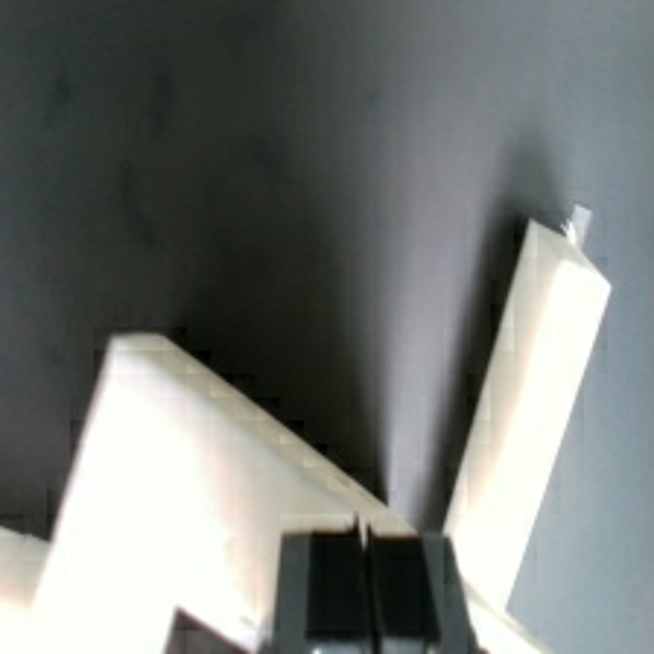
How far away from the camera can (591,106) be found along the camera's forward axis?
19.3 centimetres

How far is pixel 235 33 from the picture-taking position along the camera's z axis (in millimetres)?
177

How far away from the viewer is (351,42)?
0.181 meters

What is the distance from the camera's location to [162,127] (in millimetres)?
184

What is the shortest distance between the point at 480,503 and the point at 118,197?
0.564 feet

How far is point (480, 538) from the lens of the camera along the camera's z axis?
205 millimetres

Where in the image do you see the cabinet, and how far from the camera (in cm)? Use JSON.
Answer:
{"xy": [176, 483], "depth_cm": 14.4}

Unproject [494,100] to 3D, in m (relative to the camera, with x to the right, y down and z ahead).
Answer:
(0.067, -0.051, 0.190)

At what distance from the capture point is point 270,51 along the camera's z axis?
0.180 m

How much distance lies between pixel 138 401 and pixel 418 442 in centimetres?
13.4

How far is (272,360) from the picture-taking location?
211mm

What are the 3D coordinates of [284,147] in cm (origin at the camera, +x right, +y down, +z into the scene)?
(-1.9, -4.0, 18.9)

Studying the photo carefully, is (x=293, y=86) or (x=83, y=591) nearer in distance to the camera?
(x=83, y=591)

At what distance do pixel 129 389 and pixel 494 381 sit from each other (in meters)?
0.152

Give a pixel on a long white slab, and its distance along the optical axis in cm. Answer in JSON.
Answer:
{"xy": [541, 366], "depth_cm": 18.4}

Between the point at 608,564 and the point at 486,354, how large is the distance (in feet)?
0.356

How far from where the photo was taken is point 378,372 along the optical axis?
21.6 centimetres

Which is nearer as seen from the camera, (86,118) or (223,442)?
(223,442)

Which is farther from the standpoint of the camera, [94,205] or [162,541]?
[94,205]
